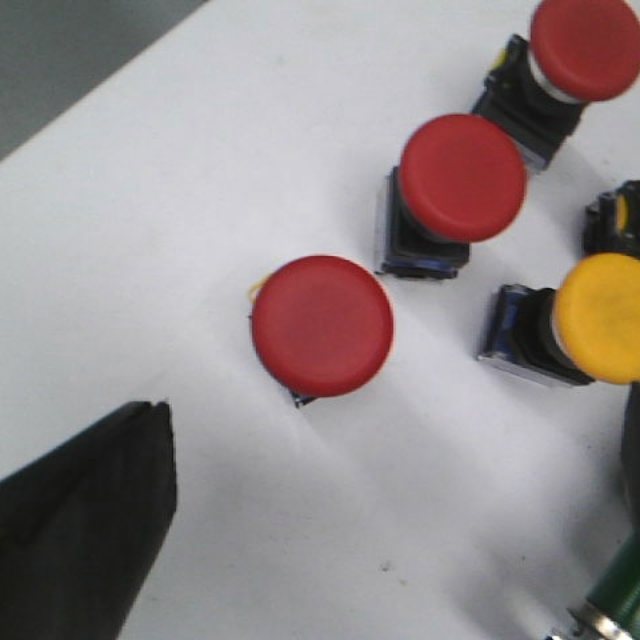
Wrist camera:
Side to side, the width of the red button at pixel (322,312) is about 3.7 centimeters.
